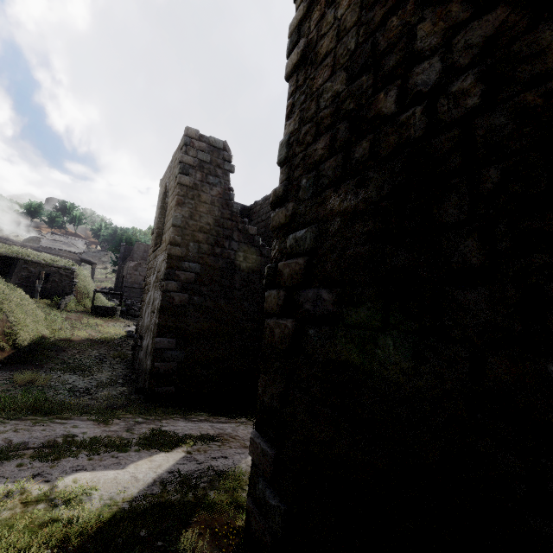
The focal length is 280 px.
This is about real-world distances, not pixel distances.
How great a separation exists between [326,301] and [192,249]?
867 cm

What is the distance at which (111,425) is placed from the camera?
271 inches

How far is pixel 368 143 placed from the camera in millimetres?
2953

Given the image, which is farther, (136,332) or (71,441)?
(136,332)

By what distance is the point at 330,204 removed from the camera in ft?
10.9

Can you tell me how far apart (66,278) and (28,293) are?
8.49 ft

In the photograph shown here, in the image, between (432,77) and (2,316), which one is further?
(2,316)

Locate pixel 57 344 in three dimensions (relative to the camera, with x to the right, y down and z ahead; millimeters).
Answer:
(-11016, 3411, 13906)

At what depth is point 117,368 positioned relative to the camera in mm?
13367

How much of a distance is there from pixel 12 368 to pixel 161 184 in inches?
420

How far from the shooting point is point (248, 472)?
5941 mm

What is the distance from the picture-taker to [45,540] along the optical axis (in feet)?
11.6

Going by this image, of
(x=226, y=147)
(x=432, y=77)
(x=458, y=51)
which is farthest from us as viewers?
(x=226, y=147)

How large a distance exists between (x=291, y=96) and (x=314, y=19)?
113cm

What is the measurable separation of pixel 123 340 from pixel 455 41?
64.7ft

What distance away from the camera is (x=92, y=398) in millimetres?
8891

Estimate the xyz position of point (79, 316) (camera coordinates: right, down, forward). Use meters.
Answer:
(-13.82, 2.81, 19.36)

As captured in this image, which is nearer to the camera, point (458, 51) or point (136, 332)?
point (458, 51)

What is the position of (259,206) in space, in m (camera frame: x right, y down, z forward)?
(-1.05, -4.33, 17.22)

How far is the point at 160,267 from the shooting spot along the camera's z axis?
11289 millimetres

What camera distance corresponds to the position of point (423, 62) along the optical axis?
2.50m

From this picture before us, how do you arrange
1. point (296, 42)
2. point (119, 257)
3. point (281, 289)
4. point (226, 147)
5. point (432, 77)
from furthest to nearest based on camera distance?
point (119, 257) > point (226, 147) > point (296, 42) > point (281, 289) > point (432, 77)

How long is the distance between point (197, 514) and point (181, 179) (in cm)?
1014
